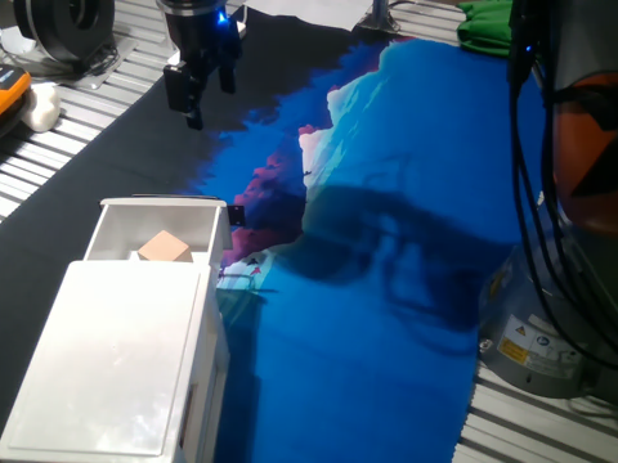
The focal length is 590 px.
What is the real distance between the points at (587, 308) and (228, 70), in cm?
54.7
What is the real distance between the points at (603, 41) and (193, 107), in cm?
47.8
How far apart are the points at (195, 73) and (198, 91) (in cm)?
2.3
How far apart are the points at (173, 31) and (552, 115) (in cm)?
44.5
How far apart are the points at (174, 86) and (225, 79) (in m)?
0.13
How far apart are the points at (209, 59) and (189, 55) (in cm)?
2.8
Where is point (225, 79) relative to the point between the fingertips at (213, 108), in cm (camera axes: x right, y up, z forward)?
1.7, 4.4, 0.9
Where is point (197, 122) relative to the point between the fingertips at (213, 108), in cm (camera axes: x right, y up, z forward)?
-1.6, -2.7, -3.9
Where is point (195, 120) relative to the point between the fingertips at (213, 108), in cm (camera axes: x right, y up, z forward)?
-1.8, -2.5, -4.6
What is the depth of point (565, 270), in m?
0.66
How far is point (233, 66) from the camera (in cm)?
82.4
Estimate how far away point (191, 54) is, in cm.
72.9
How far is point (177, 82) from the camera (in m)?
0.73
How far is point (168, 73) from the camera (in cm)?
72.4
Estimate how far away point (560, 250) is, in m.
0.66
